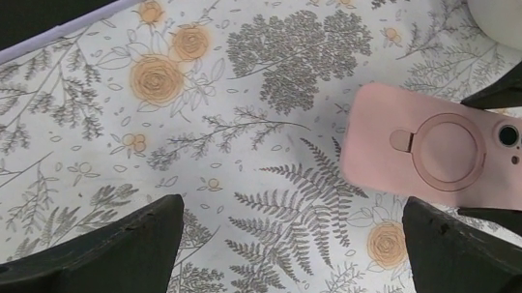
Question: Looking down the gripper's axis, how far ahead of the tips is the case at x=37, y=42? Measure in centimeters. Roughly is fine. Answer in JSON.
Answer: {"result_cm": 16}

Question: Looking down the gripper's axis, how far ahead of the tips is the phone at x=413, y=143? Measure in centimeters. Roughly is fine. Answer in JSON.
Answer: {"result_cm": 10}

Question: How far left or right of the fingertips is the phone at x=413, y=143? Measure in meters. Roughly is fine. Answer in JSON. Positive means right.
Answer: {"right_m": 0.09}

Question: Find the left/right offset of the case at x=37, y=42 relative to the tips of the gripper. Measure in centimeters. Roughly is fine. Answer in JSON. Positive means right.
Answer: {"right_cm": -19}

